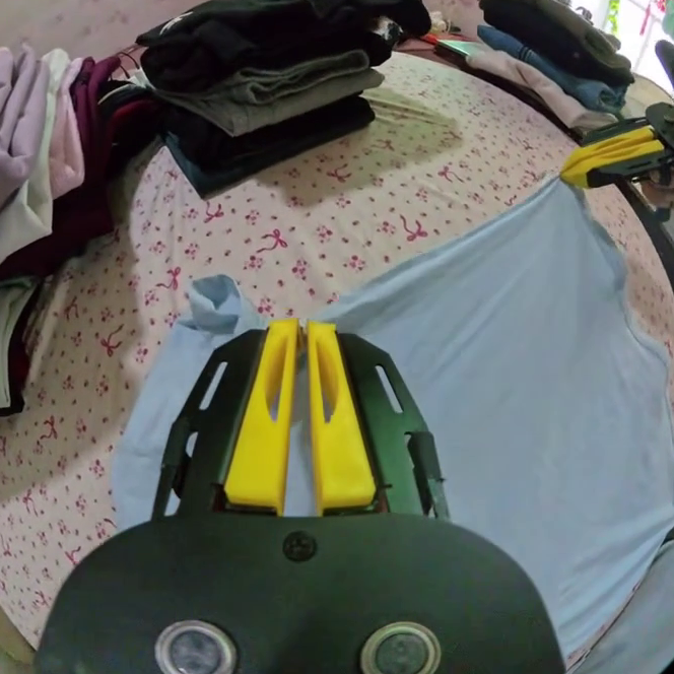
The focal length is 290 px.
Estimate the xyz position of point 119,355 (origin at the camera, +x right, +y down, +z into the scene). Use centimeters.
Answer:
(-21.5, 2.1, 23.2)

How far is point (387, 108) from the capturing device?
1.215ft

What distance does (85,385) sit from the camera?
219mm

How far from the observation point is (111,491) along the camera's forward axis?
18.9 centimetres

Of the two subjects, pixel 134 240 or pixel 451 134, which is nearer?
pixel 134 240

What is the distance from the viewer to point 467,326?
0.836 feet

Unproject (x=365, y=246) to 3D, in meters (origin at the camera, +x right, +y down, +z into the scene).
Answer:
(0.030, -0.090, 0.277)

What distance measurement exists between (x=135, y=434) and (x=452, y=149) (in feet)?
1.686

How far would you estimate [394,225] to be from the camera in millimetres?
287

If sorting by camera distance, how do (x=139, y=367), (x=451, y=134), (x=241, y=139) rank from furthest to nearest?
1. (x=451, y=134)
2. (x=241, y=139)
3. (x=139, y=367)

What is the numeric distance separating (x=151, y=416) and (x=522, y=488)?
0.333m

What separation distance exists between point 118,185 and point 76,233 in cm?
16.2

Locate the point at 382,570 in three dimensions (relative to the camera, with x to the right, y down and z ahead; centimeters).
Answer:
(1.0, 4.5, 4.4)

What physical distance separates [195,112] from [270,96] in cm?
12.1

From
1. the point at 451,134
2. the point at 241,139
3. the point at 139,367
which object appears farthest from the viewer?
the point at 451,134

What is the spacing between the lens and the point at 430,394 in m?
0.236

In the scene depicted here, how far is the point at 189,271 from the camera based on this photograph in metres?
0.263

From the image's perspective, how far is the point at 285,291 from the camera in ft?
0.848

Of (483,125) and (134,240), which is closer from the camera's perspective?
(134,240)

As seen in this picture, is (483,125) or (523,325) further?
(483,125)

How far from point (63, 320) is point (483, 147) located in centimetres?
62.3

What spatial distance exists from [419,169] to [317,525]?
0.383 metres

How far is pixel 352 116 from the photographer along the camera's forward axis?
0.319 metres
